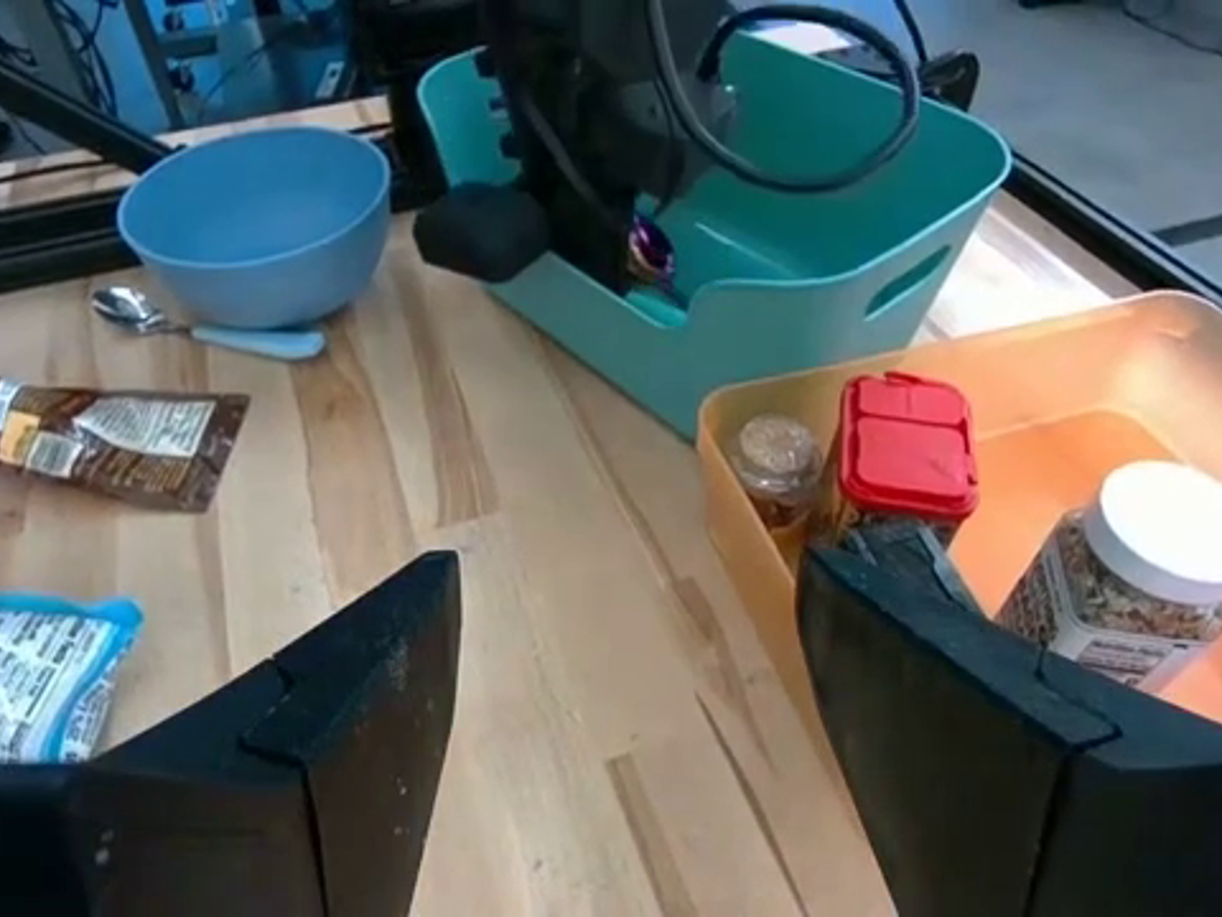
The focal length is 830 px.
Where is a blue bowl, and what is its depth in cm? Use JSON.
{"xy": [258, 215], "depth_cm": 51.7}
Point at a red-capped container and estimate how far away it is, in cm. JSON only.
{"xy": [905, 480], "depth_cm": 29.0}
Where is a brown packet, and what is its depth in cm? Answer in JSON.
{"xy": [128, 444], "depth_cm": 41.7}
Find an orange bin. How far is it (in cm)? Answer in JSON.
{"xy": [1123, 383], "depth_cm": 41.1}
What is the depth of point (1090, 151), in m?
2.254
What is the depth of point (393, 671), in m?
0.076
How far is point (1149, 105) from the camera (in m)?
2.426
